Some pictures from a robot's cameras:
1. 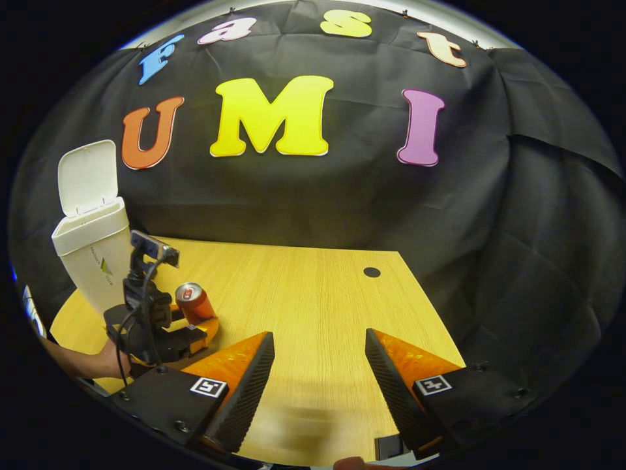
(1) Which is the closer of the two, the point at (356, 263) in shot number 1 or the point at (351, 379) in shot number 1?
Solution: point at (351, 379) in shot number 1
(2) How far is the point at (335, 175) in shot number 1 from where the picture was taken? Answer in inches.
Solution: 23.6
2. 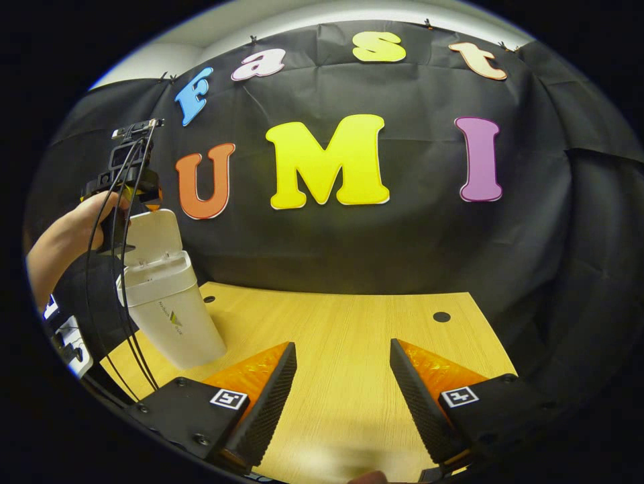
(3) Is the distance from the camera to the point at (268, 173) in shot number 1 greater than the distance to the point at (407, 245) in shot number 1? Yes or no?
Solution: no
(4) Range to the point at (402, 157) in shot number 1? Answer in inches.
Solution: 22.0
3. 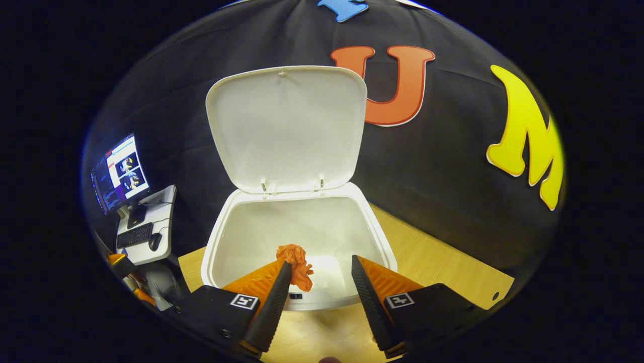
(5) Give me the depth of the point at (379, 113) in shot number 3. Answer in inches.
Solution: 14.2
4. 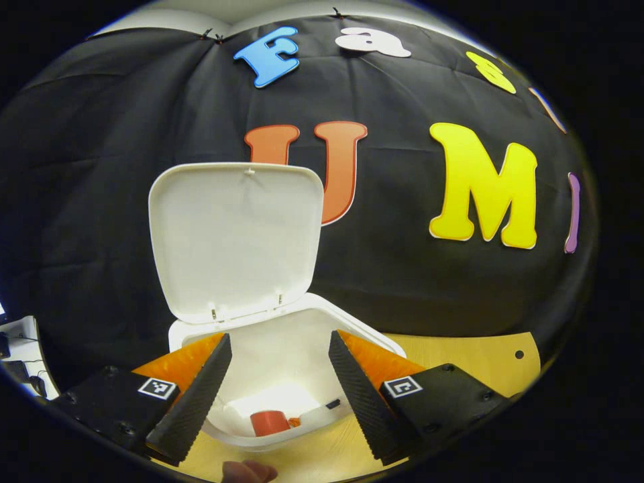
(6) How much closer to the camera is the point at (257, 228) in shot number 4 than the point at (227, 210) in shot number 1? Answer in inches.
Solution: 17.8
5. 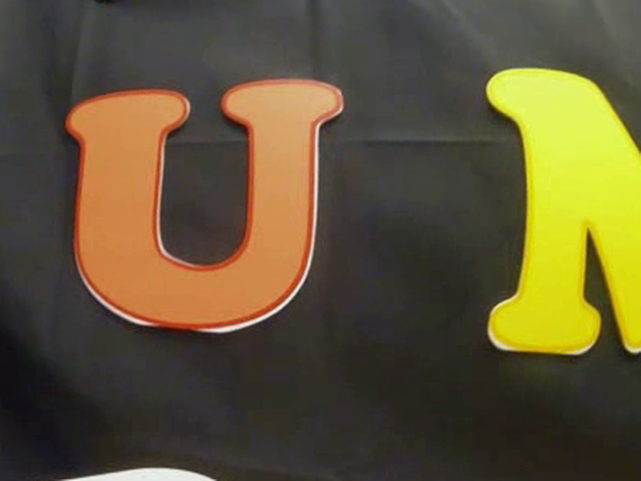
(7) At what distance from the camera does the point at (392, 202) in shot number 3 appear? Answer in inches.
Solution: 19.1
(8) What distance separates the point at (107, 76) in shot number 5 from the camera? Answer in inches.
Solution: 22.1
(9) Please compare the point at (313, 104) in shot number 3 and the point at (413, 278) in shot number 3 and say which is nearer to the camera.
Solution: point at (313, 104) in shot number 3
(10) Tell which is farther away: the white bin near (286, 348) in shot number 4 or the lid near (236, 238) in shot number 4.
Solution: white bin
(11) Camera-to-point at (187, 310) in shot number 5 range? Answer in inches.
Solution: 19.7
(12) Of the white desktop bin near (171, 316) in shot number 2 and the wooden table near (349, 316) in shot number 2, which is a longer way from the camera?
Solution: wooden table
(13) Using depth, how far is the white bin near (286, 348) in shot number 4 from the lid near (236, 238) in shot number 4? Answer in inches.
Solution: 8.1
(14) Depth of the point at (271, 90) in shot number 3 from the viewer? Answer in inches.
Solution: 5.4
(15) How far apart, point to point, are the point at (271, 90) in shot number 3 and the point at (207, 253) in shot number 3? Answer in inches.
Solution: 8.9
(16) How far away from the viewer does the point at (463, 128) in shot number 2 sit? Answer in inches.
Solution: 17.2
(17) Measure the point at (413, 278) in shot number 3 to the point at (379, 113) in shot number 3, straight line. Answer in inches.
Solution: 20.7
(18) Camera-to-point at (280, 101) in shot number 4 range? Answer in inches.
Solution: 17.8
